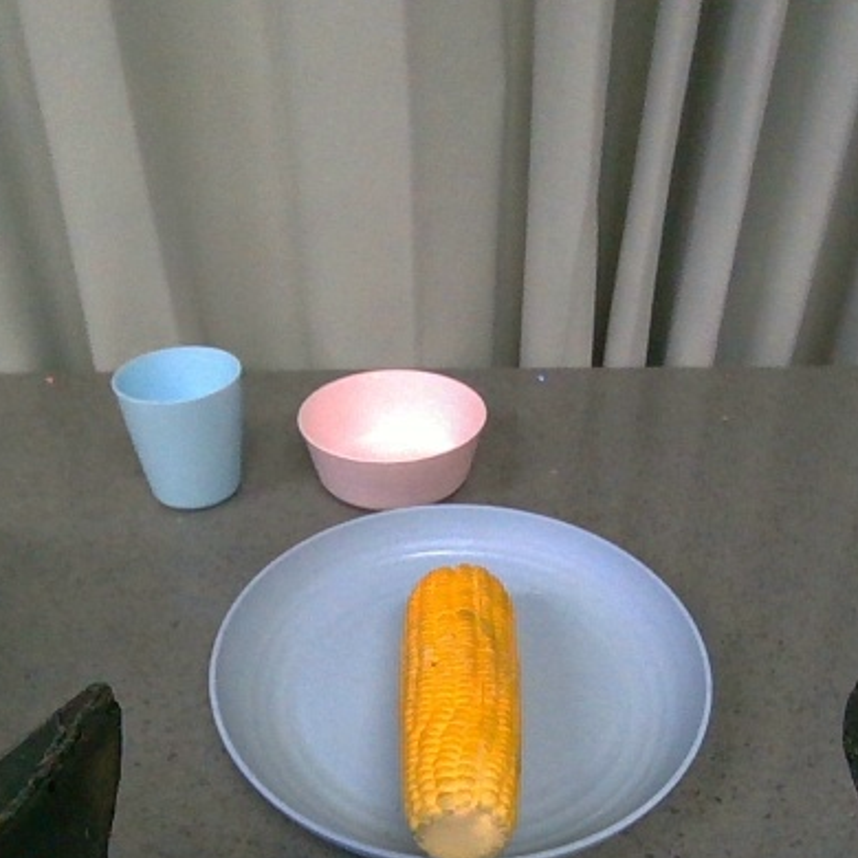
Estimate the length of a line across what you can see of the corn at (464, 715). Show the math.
Physical size ≈ 4.6 cm
Edges: (401, 715), (520, 715)
Apparent size = 520 - 401 = 119 px
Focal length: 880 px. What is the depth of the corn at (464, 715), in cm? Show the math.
Depth = focal length · physical size / apparent size = 880 · 4.6 / 119 = 34.0 cm
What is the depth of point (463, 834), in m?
0.300
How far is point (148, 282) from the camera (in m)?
0.679
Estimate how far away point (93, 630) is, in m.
0.460
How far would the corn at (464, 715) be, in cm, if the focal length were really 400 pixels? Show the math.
Depth = focal length · physical size / apparent size = 400 · 4.6 / 119 = 15.5 cm
